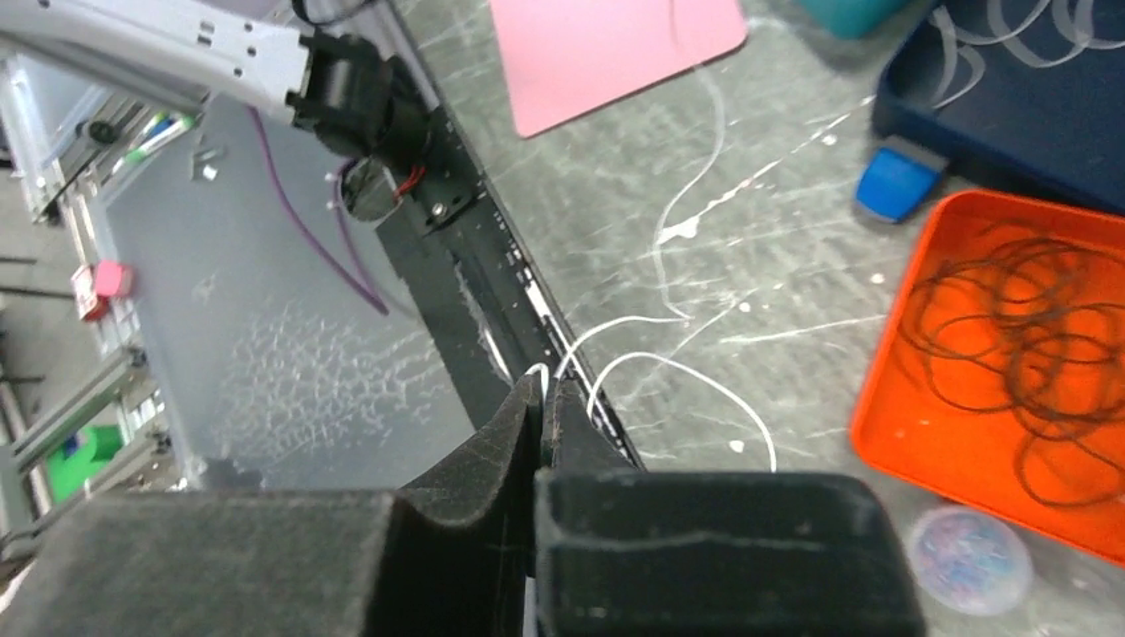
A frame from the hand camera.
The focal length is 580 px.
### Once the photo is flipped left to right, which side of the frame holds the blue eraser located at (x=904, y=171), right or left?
left

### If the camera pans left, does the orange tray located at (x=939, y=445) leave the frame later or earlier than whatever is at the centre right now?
earlier

